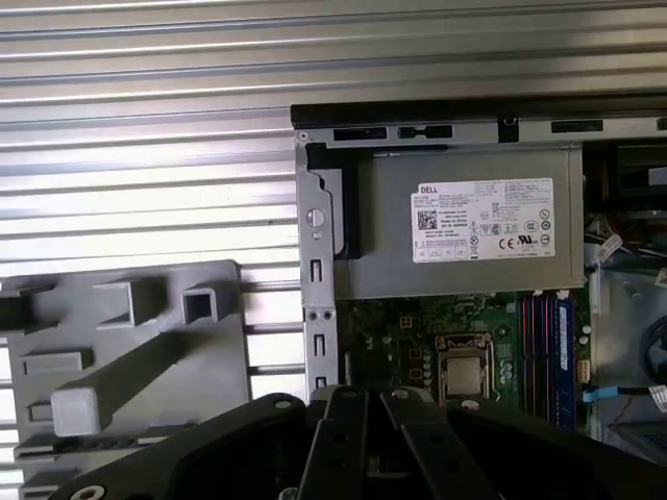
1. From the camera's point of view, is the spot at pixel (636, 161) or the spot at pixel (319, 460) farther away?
The spot at pixel (636, 161)
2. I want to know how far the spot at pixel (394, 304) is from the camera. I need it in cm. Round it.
37 cm
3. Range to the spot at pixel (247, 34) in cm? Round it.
37 cm
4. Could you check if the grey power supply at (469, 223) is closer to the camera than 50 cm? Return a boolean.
True
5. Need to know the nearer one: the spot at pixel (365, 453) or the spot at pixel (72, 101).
The spot at pixel (365, 453)
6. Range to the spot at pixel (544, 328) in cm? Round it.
36 cm
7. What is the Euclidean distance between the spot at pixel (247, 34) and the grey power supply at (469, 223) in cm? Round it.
27 cm
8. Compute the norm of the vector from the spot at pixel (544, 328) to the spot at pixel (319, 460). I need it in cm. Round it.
34 cm
